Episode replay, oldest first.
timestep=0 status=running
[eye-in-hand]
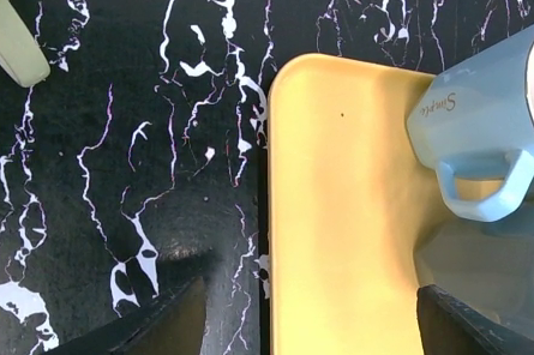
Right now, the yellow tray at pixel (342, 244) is 15 cm from the gripper tips.
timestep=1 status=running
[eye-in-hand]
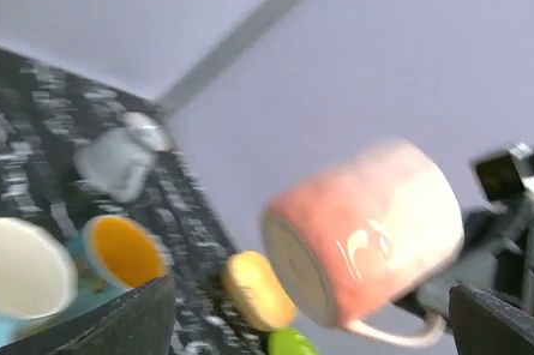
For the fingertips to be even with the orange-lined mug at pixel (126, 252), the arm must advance 20 cm.
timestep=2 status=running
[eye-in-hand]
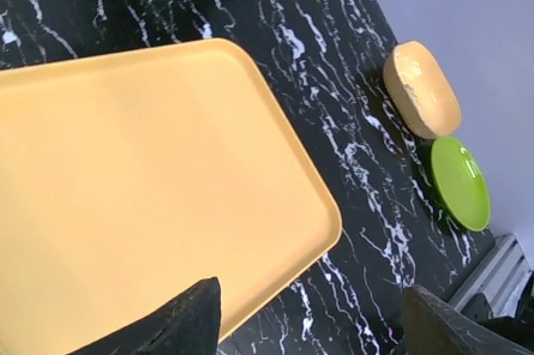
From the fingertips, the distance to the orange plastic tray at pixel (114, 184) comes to 23 cm.
